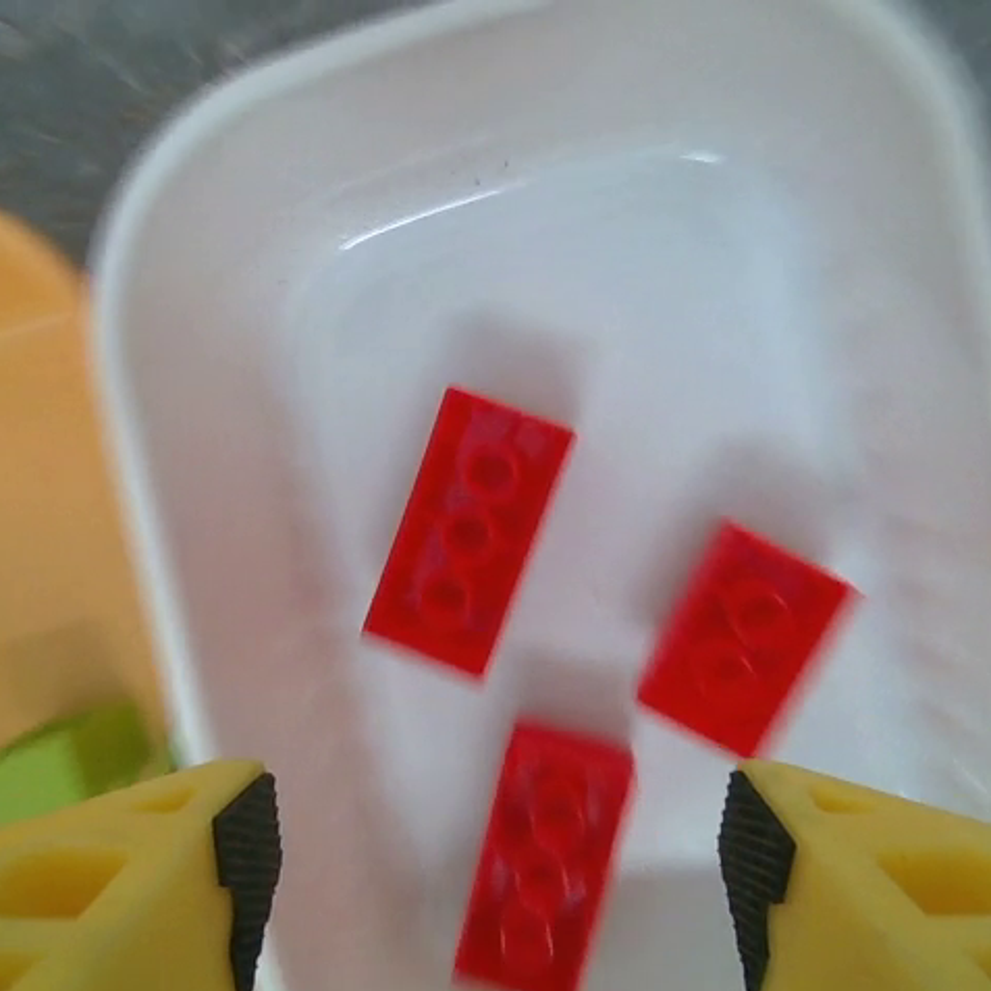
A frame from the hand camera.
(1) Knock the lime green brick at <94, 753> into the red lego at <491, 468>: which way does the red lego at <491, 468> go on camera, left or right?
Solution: right
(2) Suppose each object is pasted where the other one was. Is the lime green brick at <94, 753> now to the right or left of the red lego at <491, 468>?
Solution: right
